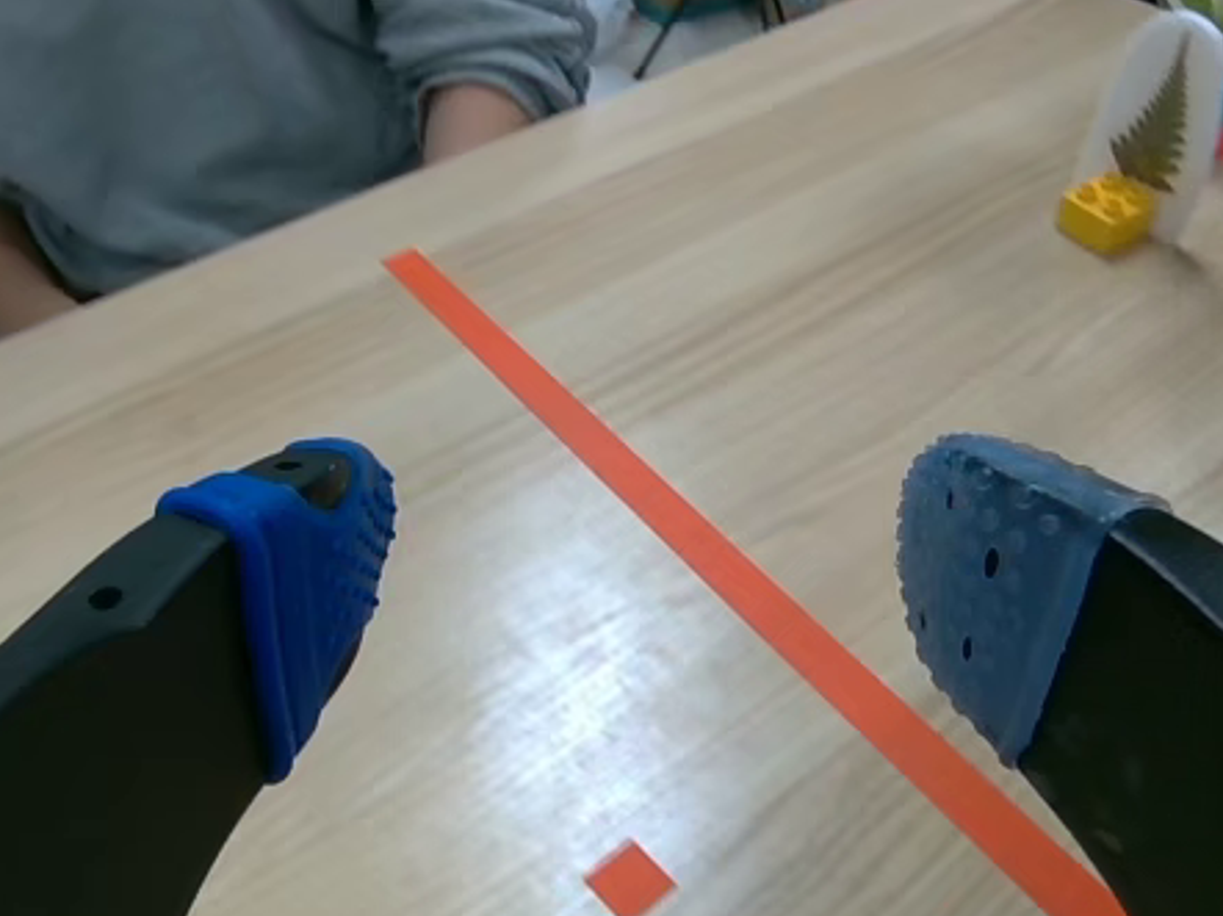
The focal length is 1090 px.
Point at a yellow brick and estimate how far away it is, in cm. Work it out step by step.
Location: (1105, 214)
Endpoints: (1066, 192), (1150, 234)
Size in the image = sqrt((1150 - 1066)**2 + (234 - 192)**2) = 94 px
Real size ~ 4.7 cm
Depth = focal length * real size / size in the image = 1090 * 4.7 / 94 = 54.5 cm
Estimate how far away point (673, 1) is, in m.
2.383
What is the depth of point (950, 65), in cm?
68.1
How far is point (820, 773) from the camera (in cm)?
35.2
